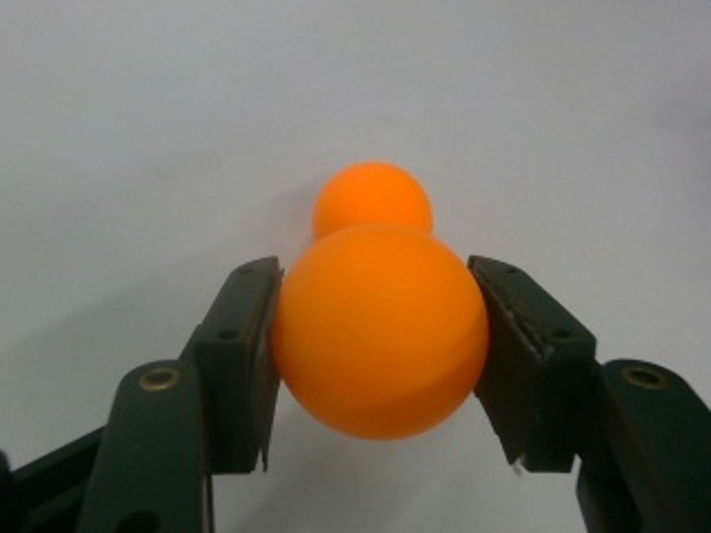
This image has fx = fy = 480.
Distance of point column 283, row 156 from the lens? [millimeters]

196

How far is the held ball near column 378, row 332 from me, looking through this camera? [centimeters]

6.9

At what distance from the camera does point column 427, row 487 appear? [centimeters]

14.5

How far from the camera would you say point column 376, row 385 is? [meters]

0.074

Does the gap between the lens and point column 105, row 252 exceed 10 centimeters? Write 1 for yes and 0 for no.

1

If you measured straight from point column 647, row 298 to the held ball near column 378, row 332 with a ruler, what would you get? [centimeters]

18.9

